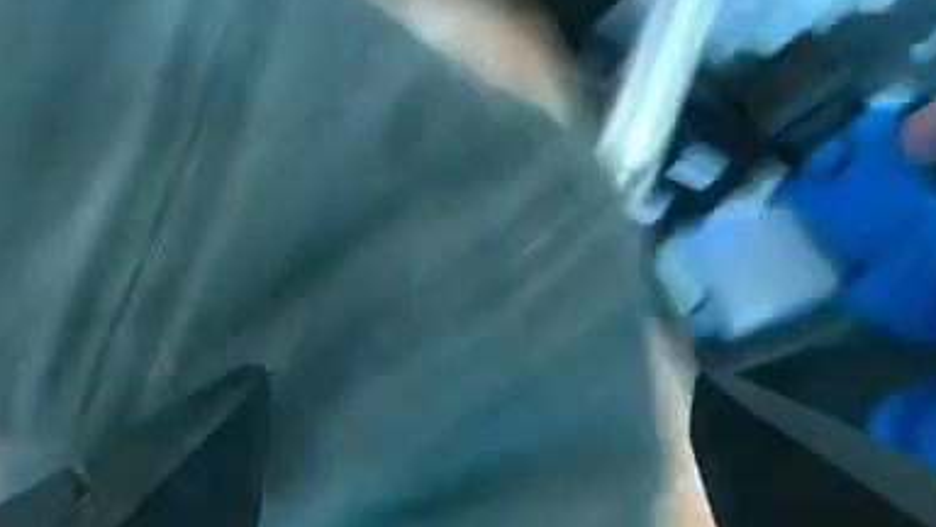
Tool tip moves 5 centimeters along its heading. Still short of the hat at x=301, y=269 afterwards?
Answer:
No.
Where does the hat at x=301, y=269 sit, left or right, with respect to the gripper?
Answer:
Left.
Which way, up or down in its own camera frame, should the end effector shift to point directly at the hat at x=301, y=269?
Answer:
Up.
